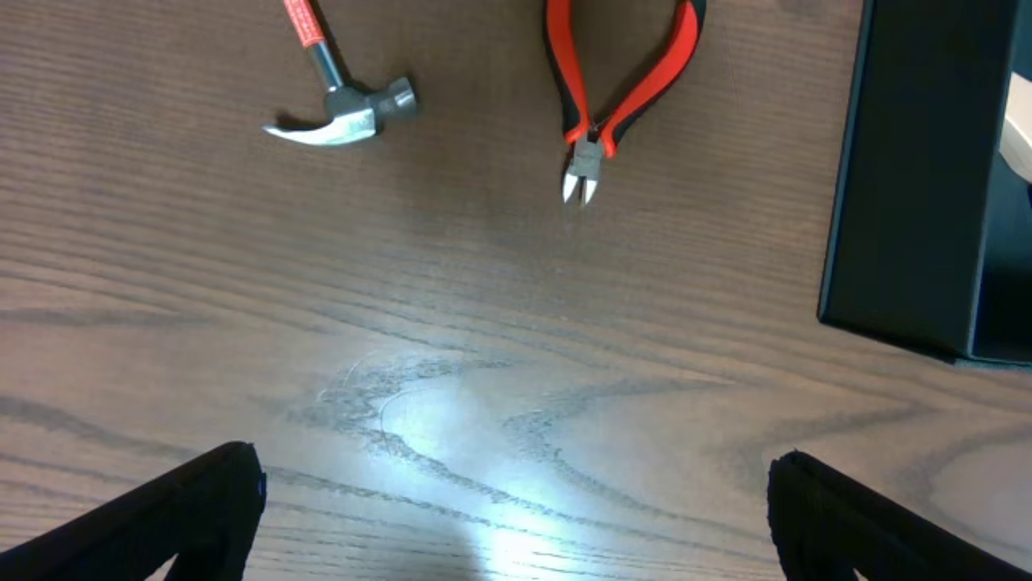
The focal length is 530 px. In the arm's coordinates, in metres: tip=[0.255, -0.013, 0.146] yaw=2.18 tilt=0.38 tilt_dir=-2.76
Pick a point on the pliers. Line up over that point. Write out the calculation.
Pliers: pixel (592, 137)
Spot straight below the gripper: (489, 333)
Error right in the picture ≈ 0.045 m
Error up in the picture ≈ 0.091 m
Picture right, in the arm's axes = (cos(yaw), sin(yaw)) = (cos(2.18), sin(2.18)) = (-0.572, 0.820)
Picture up, in the arm's axes = (-sin(yaw), cos(yaw)) = (-0.820, -0.572)
Move = error right · picture right + error up · picture up = 0.045 · (-0.572, 0.820) + 0.091 · (-0.820, -0.572) = (-0.100, -0.015) m
New position = tip + move = (0.255, -0.013) + (-0.100, -0.015) = (0.155, -0.028) m
Length of the move = √((-0.100)² + (-0.015)²) = 0.101 m
Lined up before the move (within 0.02 m)? 0.101 ≥ 0.02, so no
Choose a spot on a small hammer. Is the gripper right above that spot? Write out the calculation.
Small hammer: pixel (357, 110)
Spot straight below the gripper: (489, 333)
Error right in the picture ≈ -0.057 m
Error up in the picture ≈ 0.100 m
Picture right, in the arm's axes = (cos(yaw), sin(yaw)) = (cos(2.18), sin(2.18)) = (-0.572, 0.820)
Picture up, in the arm's axes = (-sin(yaw), cos(yaw)) = (-0.820, -0.572)
Move = error right · picture right + error up · picture up = -0.057 · (-0.572, 0.820) + 0.100 · (-0.820, -0.572) = (-0.049, -0.104) m
New position = tip + move = (0.255, -0.013) + (-0.049, -0.104) = (0.206, -0.117) m
Length of the move = √((-0.049)² + (-0.104)²) = 0.115 m
Lined up (within 0.02 m)? 0.115 ≥ 0.02, so no
